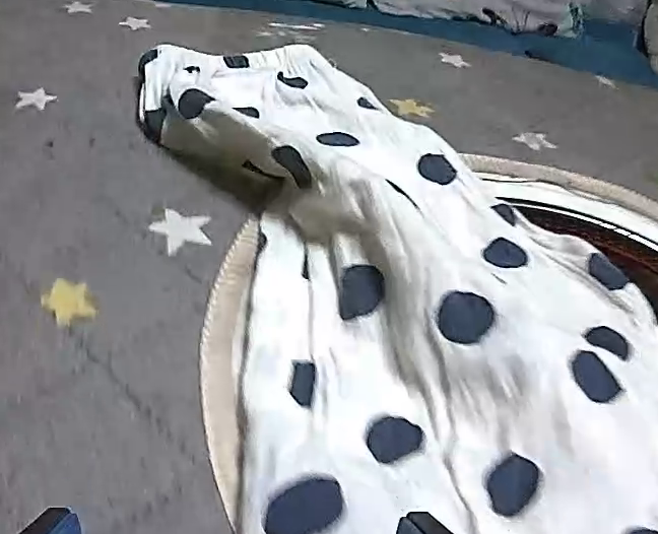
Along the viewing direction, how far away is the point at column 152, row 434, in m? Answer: It's 0.216m away.
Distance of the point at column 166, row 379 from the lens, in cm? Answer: About 23.5cm from the camera.
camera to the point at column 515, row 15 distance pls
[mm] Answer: It's about 1814mm away.
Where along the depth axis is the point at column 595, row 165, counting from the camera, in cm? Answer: Depth: 43.0cm.
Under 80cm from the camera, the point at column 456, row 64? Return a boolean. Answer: True
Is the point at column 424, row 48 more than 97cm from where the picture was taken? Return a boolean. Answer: False
